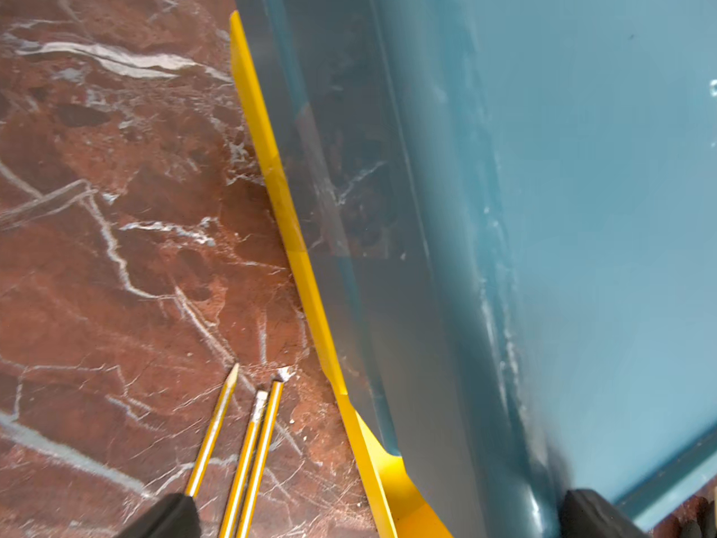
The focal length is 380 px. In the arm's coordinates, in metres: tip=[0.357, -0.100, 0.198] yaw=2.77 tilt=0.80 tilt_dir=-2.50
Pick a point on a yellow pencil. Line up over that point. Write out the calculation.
Yellow pencil: pixel (262, 393)
Where the gripper would land: (245, 426)
Offset right in the image ≈ 0.009 m
Offset up in the image ≈ 0.020 m
Image right, in the arm's axes = (cos(yaw), sin(yaw)) = (cos(2.77), sin(2.77)) = (-0.932, 0.363)
Image up, in the arm's axes = (-sin(yaw), cos(yaw)) = (-0.363, -0.932)
Move = offset right * image right + offset up * image up = 0.009 * (-0.932, 0.363) + 0.020 * (-0.363, -0.932) = (-0.016, -0.015) m
Goal = tip + move = (0.357, -0.100) + (-0.016, -0.015) = (0.341, -0.115) m
Distance to move = sqrt((-0.016)^2 + (-0.015)^2) = 0.022 m
Already lined up (within 0.02 m)? 0.022 >= 0.02, so no
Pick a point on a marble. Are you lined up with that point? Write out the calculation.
Marble: pixel (67, 274)
Where the gripper would land: (245, 426)
Offset right in the image ≈ -0.107 m
Offset up in the image ≈ 0.087 m
Image right, in the arm's axes = (cos(yaw), sin(yaw)) = (cos(2.77), sin(2.77)) = (-0.932, 0.363)
Image up, in the arm's axes = (-sin(yaw), cos(yaw)) = (-0.363, -0.932)
Move = offset right * image right + offset up * image up = -0.107 * (-0.932, 0.363) + 0.087 * (-0.363, -0.932) = (0.068, -0.120) m
Goal = tip + move = (0.357, -0.100) + (0.068, -0.120) = (0.425, -0.220) m
Distance to move = sqrt(0.068^2 + (-0.120)^2) = 0.138 m
Lined up (within 0.02 m)? 0.138 >= 0.02, so no
